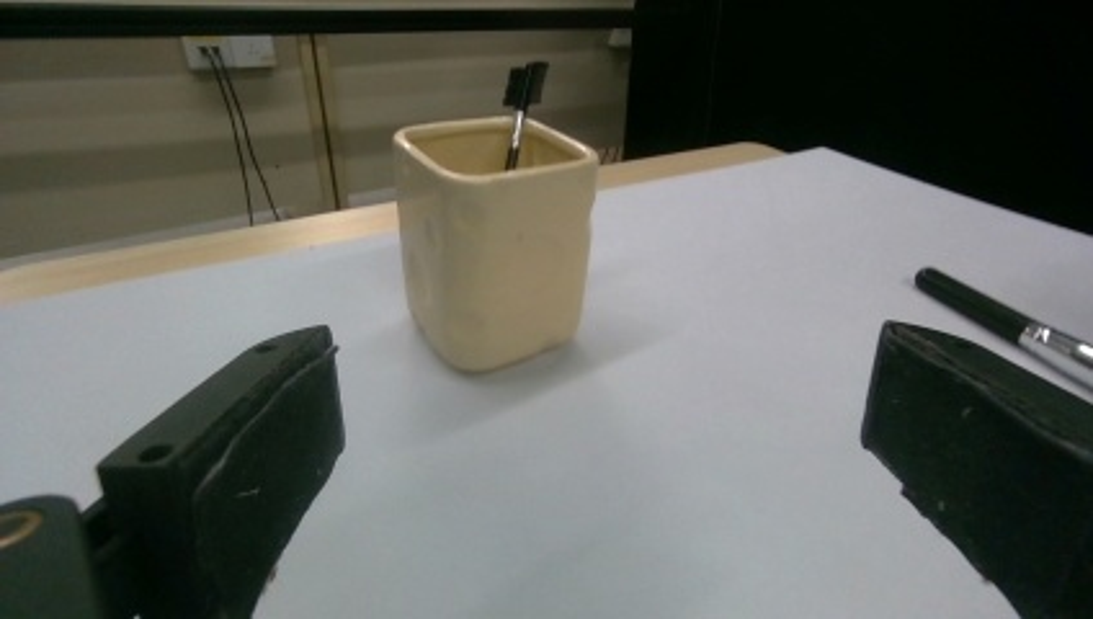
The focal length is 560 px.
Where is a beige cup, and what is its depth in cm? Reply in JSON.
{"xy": [496, 225], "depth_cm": 24.2}
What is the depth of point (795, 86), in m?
1.246
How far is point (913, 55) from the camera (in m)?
1.005
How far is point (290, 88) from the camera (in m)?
1.282
